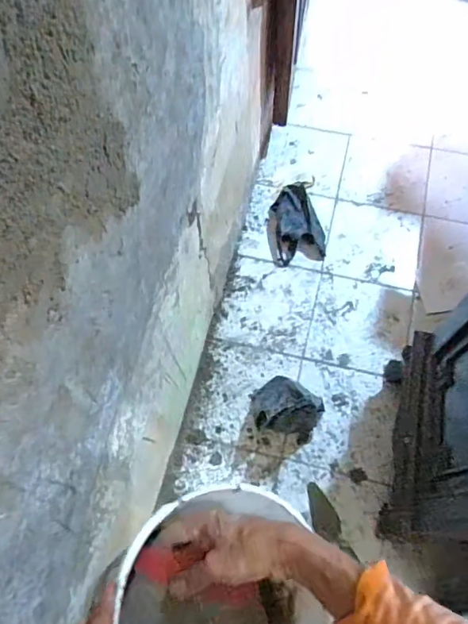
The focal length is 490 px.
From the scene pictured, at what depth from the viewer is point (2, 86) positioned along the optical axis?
1.370 feet

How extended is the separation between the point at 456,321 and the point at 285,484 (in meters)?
0.66

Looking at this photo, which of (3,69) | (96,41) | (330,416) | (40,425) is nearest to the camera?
(3,69)

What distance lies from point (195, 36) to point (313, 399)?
991 mm

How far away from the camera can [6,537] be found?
1.921ft

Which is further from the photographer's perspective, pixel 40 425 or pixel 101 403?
pixel 101 403

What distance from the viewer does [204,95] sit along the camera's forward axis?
959 mm

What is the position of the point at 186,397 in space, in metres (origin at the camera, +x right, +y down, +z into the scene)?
(-0.139, 0.246, 1.417)

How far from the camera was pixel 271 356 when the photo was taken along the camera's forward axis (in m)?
1.51

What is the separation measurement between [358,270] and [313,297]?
18.5 centimetres

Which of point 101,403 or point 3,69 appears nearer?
point 3,69

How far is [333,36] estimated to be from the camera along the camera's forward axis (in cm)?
207.9

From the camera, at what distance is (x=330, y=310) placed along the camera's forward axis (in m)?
1.57

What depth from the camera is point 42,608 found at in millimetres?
730

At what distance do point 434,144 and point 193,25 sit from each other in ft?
4.16

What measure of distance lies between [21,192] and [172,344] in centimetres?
70.3

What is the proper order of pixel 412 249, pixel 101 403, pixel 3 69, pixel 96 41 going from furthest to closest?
1. pixel 412 249
2. pixel 101 403
3. pixel 96 41
4. pixel 3 69

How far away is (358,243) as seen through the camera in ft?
5.42

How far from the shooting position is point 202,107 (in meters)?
0.97

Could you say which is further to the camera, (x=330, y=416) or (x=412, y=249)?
(x=412, y=249)

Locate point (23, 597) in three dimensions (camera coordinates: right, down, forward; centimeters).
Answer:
(-28.4, 38.4, 66.2)

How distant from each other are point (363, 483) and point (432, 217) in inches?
35.53

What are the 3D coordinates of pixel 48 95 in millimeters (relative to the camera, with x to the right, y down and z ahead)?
(-183, -214, 485)
